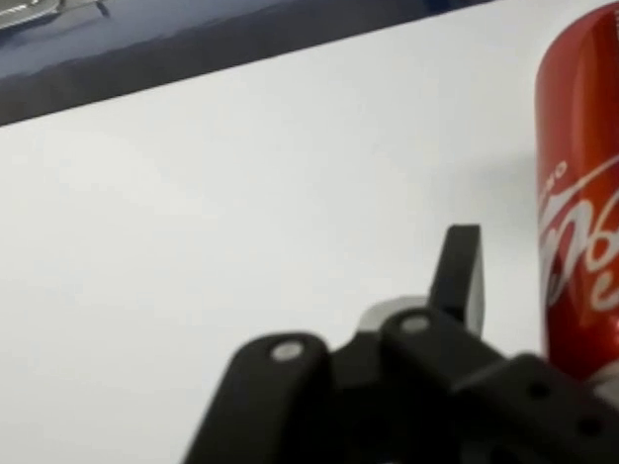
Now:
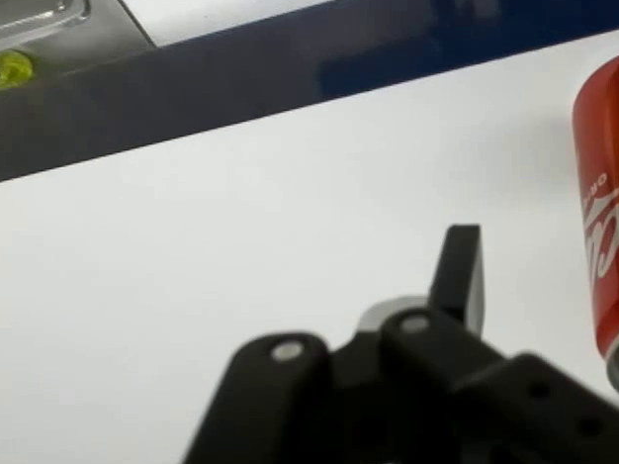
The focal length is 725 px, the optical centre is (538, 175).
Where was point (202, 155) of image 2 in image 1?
[67, 141]
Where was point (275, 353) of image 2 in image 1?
on the gripper
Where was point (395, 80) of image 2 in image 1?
[304, 44]
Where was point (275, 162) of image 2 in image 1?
[161, 150]
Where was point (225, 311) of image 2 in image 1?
[127, 333]
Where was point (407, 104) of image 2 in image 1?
[322, 75]
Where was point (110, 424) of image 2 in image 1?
[13, 462]
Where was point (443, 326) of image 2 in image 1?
on the gripper
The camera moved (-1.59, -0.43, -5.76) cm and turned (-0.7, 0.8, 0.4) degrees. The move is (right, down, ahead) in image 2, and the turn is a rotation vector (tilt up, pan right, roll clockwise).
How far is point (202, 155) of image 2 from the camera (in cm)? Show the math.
In image 1: (67, 141)
Lens distortion: small
Corrected for the turn = (67, 141) rotated by (0.7, -0.8, -0.4) degrees = (52, 135)
Parallax in x = 52 - 202 = -150 px
Pixels from centre = 52 - 538 = -486 px
Depth = (focal length * move right - pixels from centre * move ahead) / parallax = (725 * (-1.59) - (-486) * (-5.76)) / (-150) = (-1152.75 - 2799.36) / (-150) = -3952.11 / (-150) = 26.3 cm
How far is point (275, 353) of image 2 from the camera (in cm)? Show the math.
In image 1: it moves with the camera, so can't triangulate
Depth by eye: about 10.6 cm
